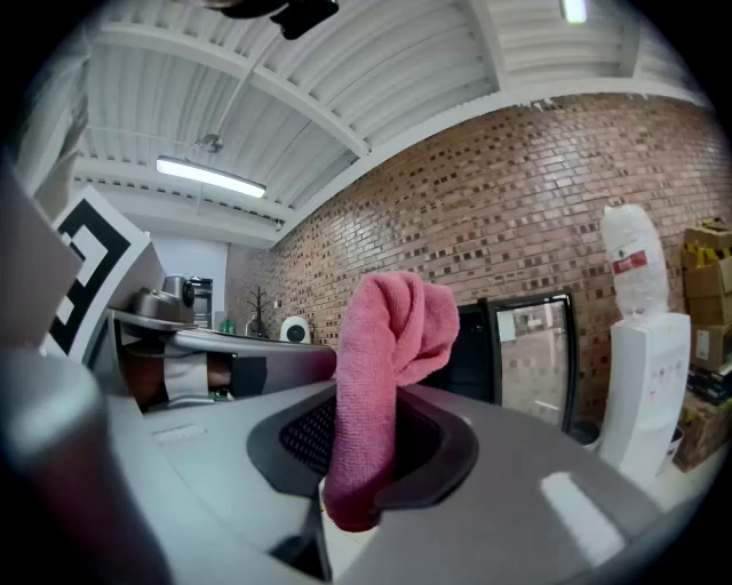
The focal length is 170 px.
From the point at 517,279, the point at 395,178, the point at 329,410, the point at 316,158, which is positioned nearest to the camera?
the point at 329,410

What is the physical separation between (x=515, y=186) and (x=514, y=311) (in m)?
0.842

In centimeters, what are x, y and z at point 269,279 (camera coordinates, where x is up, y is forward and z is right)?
(25.7, 275.5, -169.7)

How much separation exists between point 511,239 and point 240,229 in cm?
321.4

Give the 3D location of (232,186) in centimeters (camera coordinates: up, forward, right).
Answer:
(110.2, 133.5, -137.9)

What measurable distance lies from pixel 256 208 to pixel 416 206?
2.397 m

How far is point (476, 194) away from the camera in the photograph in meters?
0.914

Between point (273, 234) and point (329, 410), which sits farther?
point (273, 234)

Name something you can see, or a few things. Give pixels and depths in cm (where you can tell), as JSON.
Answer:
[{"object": "fridge", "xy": [502, 349], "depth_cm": 51.6}, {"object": "cloth", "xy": [383, 401]}]

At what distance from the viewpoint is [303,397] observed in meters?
0.070

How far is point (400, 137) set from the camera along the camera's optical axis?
1.279 metres

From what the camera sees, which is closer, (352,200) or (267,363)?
(267,363)

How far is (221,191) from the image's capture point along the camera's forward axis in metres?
1.734

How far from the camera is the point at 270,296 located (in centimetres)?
268.2

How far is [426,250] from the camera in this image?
1.121 meters

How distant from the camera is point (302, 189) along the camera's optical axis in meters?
2.145

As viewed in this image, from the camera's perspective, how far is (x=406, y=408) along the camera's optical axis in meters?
0.078

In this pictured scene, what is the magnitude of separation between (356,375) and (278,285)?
2.794 m
